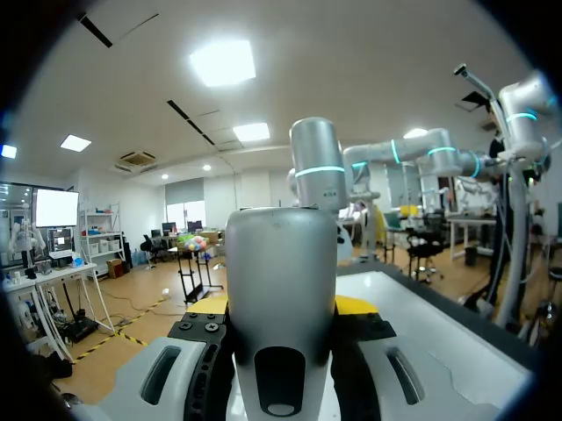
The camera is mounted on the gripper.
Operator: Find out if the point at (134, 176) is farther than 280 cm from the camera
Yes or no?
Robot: Yes
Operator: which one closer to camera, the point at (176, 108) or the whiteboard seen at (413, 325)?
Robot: whiteboard seen at (413, 325)
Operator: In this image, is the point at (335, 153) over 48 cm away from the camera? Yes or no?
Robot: No
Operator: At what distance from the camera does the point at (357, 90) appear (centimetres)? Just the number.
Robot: 201
